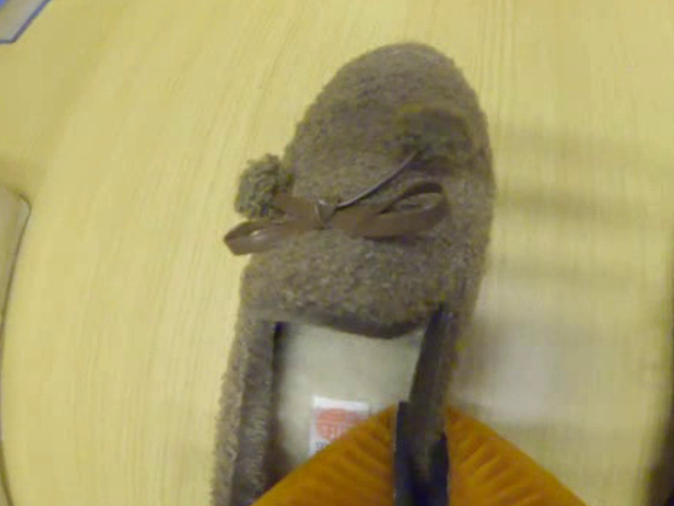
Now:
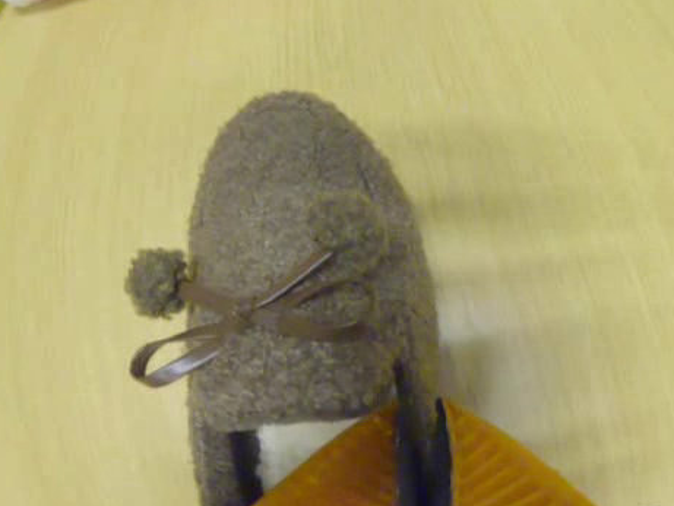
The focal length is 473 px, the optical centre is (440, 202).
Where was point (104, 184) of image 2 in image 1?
[555, 167]
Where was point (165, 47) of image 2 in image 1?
[593, 40]
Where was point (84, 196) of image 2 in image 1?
[528, 172]
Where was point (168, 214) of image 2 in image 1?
[636, 220]
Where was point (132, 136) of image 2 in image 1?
[583, 125]
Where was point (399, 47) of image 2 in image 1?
out of view
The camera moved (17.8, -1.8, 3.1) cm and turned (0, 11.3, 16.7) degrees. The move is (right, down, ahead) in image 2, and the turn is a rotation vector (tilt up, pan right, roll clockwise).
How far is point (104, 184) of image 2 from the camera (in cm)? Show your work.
In image 1: (555, 167)
Lens distortion: too large to triangulate
Depth by eye ≈ 19.8 cm
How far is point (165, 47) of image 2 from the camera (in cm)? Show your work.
In image 1: (593, 40)
Lens distortion: too large to triangulate
Depth by eye ≈ 24.5 cm
